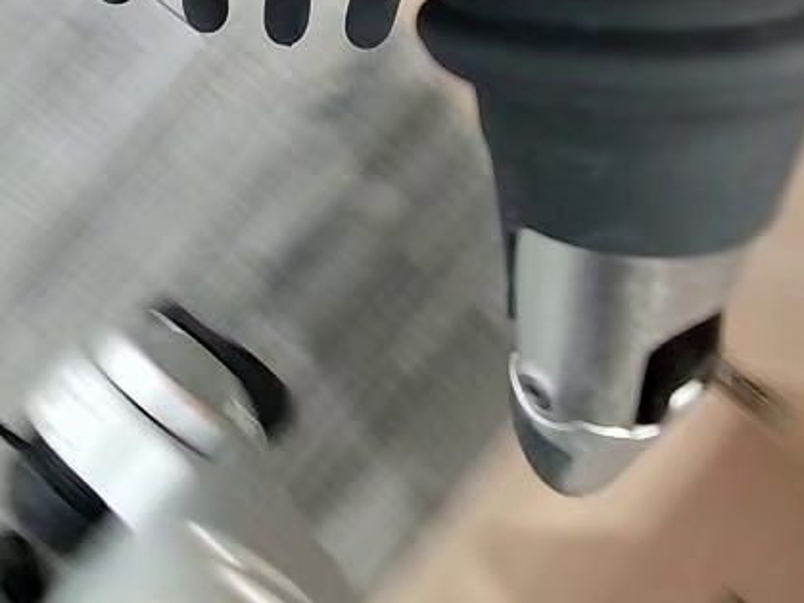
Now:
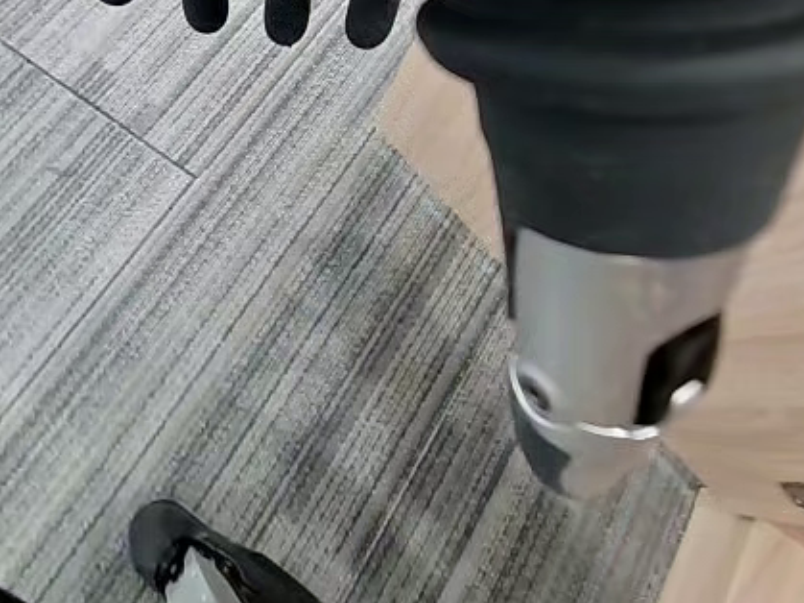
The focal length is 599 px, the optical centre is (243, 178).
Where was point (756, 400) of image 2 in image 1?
hidden
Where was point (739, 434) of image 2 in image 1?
hidden
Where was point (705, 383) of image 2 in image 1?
on the gripper
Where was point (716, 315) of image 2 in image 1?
on the gripper
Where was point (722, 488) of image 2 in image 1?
hidden
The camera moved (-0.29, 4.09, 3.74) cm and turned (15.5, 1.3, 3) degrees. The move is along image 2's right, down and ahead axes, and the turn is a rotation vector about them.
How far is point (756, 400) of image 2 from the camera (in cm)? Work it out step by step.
In image 1: hidden, so can't triangulate
Depth ≈ 38.3 cm
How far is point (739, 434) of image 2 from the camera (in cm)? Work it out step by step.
In image 1: hidden, so can't triangulate
Depth ≈ 41.8 cm
